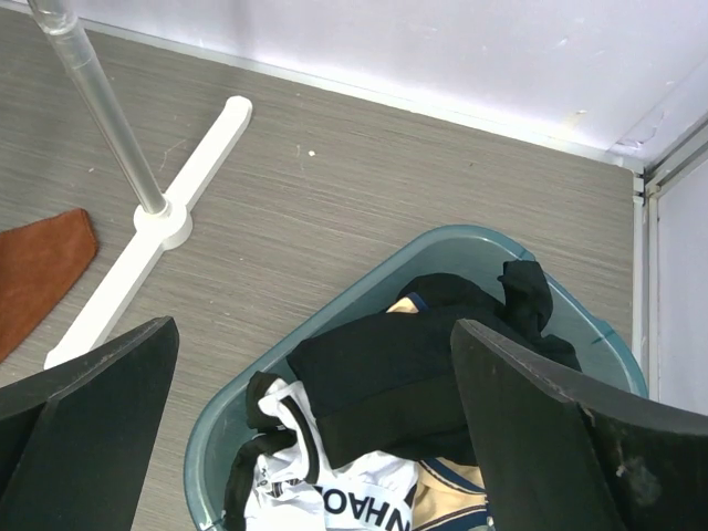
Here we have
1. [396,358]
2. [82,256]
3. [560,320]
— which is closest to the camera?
[396,358]

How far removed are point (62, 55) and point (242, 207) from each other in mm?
257

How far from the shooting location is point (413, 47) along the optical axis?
583 mm

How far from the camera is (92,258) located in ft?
1.619

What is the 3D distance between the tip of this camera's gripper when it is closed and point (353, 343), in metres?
0.246

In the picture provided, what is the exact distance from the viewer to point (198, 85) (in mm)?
612

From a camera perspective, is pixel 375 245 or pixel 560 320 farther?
pixel 375 245

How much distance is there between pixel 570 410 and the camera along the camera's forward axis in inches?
3.24

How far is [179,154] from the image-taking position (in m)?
0.564

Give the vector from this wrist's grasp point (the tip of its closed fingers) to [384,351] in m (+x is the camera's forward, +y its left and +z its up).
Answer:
(0.247, -0.038, -0.051)

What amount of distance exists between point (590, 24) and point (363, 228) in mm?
317

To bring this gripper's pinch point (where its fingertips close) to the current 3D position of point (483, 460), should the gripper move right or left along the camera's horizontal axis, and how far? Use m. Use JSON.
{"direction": "right", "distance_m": 0.047}

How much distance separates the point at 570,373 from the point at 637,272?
1.773 feet

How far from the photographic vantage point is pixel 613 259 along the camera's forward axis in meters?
0.569

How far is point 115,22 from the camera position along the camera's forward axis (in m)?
0.640

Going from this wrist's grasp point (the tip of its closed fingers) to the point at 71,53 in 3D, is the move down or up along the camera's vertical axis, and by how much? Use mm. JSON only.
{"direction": "up", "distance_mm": 161}

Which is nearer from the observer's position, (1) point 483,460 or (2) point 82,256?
(1) point 483,460

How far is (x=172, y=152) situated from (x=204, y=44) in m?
0.181

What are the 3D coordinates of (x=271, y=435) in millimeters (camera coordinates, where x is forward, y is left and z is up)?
(372, 65, -134)

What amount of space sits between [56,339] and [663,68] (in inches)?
27.51

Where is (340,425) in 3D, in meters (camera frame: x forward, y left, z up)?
(0.357, 0.011, -0.120)

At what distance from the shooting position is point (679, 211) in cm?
60.1

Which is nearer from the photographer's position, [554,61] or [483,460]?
[483,460]

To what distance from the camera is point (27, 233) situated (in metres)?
0.492

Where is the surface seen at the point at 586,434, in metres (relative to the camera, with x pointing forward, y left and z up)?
(0.077, -0.037, -0.027)

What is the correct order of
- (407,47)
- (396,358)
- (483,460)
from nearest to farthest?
(483,460)
(396,358)
(407,47)

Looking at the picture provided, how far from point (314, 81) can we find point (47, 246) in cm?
38.5
